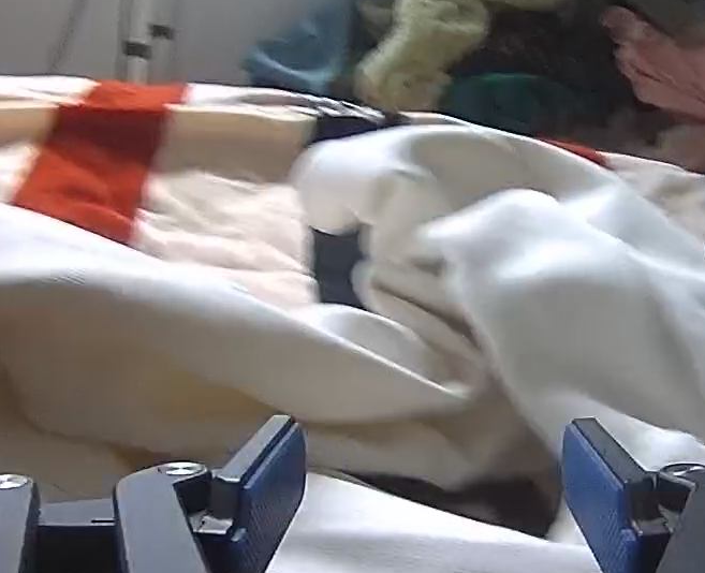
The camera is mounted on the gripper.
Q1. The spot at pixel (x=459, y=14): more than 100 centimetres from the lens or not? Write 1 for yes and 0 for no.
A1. 1

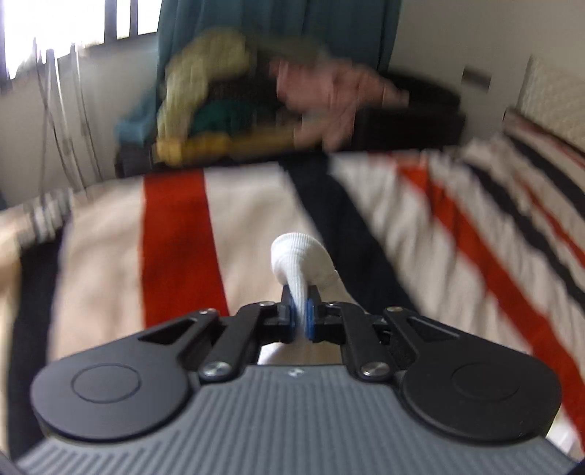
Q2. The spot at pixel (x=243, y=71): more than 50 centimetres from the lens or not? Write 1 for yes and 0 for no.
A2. 1

